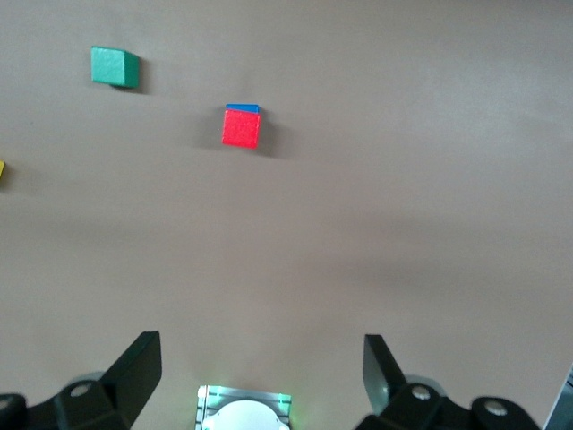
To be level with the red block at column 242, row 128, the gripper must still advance 14.4 in.
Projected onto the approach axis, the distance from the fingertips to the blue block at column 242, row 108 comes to 15.1 in.
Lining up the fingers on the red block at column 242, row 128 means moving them 2.1 in to the left and 5.8 in up.
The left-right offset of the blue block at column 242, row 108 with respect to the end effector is 2.2 in to the left.
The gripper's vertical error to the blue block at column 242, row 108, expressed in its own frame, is 7.1 in up.
